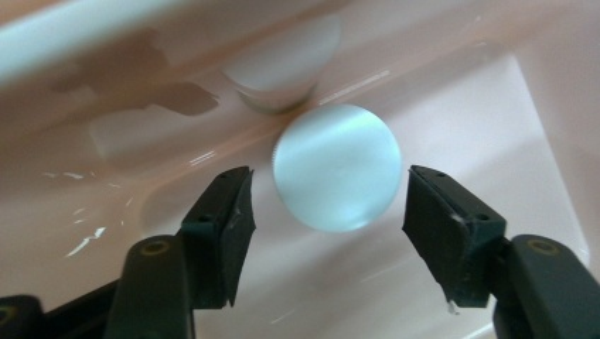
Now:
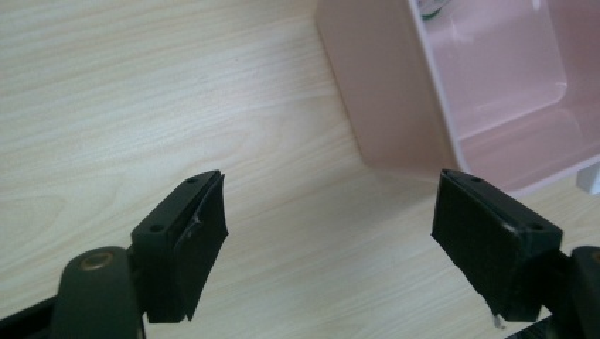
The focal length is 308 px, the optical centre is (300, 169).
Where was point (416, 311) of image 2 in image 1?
out of view
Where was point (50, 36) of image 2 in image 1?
out of view
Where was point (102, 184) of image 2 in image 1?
out of view
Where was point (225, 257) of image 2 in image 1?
out of view
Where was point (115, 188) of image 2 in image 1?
out of view
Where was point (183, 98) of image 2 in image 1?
out of view
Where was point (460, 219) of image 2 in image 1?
on the gripper
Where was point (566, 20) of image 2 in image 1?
[578, 160]
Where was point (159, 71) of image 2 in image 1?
out of view
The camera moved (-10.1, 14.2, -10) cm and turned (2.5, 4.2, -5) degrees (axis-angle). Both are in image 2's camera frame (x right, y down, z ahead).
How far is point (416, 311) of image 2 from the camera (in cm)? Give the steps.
Same point in image 1: out of view, so can't triangulate
Depth by eye ≈ 26.5 cm
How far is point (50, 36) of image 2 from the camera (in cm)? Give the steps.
Same point in image 1: out of view, so can't triangulate
Depth by eye ≈ 20.8 cm
